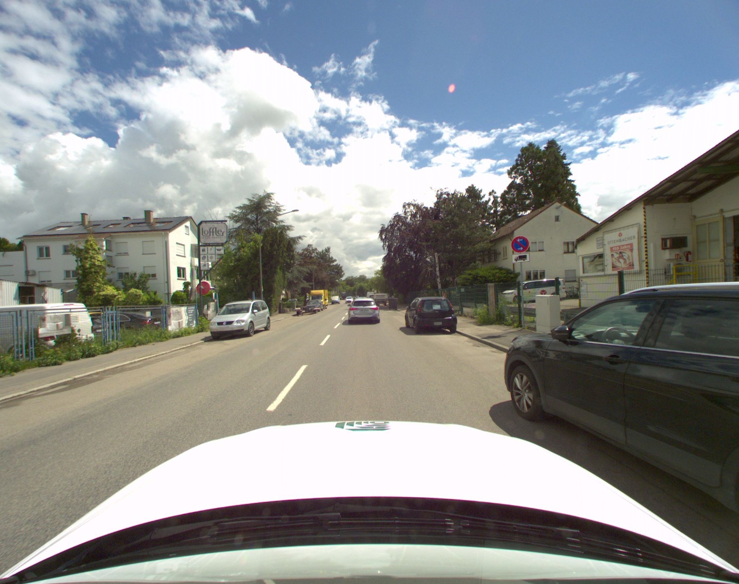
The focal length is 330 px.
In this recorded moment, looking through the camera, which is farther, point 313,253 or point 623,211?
point 313,253

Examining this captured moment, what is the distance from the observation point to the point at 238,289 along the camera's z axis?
32.3 metres

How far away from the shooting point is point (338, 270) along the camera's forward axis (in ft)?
244

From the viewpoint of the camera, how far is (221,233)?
63.2ft

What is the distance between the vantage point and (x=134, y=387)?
19.8 ft

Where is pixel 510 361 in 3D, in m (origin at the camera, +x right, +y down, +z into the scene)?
(1.87, 0.91, 4.48)

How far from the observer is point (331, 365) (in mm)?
7287

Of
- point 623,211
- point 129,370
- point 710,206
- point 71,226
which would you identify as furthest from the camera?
point 71,226

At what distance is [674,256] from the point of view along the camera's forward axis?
611 inches

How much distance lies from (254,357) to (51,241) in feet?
139

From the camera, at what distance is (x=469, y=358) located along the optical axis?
7904 mm

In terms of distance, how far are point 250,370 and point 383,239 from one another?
124 ft

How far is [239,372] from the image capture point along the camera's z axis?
6770mm

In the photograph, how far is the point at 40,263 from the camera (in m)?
35.4

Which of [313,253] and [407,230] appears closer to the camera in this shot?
[407,230]

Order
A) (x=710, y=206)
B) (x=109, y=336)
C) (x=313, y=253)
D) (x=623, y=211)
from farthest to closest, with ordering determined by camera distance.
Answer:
(x=313, y=253) > (x=623, y=211) > (x=710, y=206) > (x=109, y=336)

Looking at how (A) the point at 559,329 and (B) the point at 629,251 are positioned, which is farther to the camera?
(B) the point at 629,251

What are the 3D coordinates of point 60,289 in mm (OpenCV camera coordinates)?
(-30483, -217, 31510)

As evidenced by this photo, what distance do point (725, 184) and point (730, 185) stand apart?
0.18 metres

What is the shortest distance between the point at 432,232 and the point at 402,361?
35.8 meters

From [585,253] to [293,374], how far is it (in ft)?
65.2

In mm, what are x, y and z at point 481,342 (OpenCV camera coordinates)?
(3443, 1548, 10422)

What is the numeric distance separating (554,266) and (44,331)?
36.3m
